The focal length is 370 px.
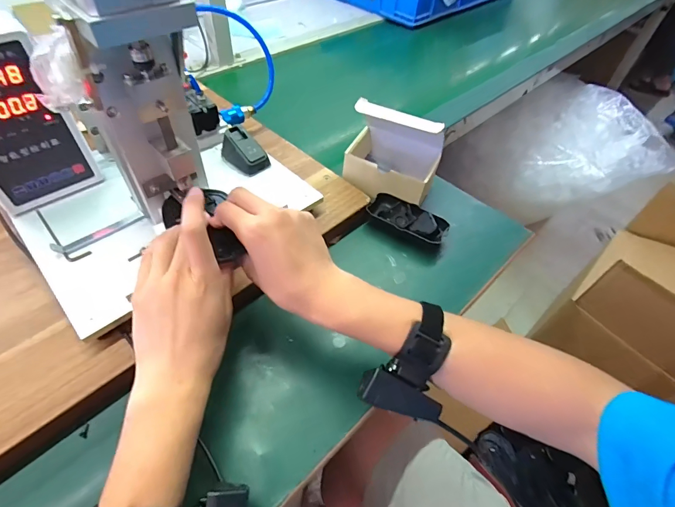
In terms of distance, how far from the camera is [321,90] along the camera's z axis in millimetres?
1022

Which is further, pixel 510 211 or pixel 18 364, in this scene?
pixel 510 211

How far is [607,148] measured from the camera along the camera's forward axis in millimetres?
1106

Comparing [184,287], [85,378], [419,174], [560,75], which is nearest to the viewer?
[184,287]

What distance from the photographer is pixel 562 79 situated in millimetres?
1181

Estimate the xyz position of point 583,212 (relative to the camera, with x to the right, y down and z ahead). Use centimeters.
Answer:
(115.5, -19.1, 175.1)

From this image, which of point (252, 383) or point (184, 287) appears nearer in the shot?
point (184, 287)

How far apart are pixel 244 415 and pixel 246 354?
2.38 inches

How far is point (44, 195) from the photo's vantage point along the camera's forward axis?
440mm

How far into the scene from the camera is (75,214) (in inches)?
18.13

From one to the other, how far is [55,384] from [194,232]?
0.199 metres

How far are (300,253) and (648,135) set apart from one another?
1.244 metres

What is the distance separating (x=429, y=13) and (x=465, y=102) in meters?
0.385

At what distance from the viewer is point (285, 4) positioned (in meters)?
1.059

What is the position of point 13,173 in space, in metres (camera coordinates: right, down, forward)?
(-0.354, -0.087, 0.407)

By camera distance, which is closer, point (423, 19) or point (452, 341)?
point (452, 341)

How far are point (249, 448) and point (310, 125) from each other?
89.3cm

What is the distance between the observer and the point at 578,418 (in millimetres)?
296

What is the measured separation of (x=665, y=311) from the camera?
2.437 ft

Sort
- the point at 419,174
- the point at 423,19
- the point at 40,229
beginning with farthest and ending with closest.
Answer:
the point at 423,19 → the point at 419,174 → the point at 40,229

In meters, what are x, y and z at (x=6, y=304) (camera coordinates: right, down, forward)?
(-0.338, 0.052, 0.380)

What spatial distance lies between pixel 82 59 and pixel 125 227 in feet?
0.680

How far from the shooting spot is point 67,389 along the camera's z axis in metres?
0.335
